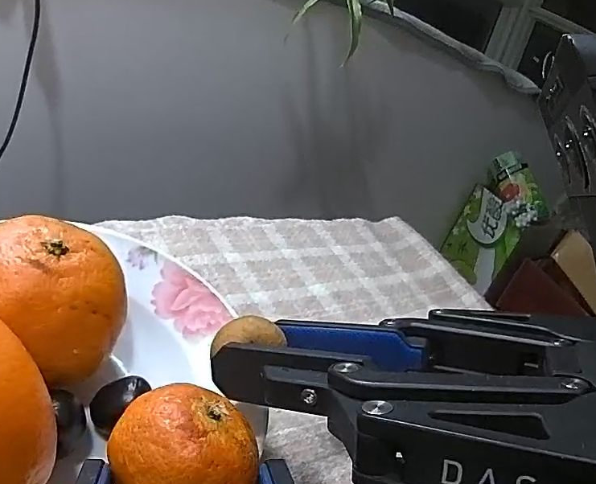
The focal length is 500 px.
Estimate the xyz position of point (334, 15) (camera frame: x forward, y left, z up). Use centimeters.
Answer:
(48.3, -4.9, 23.8)

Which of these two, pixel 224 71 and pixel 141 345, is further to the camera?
pixel 224 71

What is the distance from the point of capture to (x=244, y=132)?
0.508m

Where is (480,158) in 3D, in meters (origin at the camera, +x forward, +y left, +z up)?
(0.780, -0.305, 0.147)

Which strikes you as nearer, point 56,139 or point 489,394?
point 489,394

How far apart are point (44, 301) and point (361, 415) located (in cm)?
11.0

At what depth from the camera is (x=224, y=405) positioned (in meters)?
0.115

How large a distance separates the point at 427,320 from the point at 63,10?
348 mm

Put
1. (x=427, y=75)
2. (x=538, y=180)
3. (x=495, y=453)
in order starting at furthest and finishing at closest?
1. (x=538, y=180)
2. (x=427, y=75)
3. (x=495, y=453)

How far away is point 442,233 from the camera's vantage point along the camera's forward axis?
2.784 feet

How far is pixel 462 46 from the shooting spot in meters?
0.608

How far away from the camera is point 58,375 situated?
15.5 centimetres

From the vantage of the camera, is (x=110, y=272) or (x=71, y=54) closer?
(x=110, y=272)

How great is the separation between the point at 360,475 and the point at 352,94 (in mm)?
513

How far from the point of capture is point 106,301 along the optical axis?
0.548 feet

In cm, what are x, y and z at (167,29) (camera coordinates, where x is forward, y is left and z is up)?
(39.7, 10.2, 19.1)

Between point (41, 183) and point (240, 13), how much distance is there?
0.791ft

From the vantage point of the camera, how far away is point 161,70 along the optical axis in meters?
0.416

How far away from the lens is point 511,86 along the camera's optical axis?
0.710 metres

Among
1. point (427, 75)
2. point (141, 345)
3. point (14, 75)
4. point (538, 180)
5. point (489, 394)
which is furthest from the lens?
point (538, 180)

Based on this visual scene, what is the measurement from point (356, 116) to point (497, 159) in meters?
0.341

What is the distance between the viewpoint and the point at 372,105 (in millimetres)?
587

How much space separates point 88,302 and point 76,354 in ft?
0.062
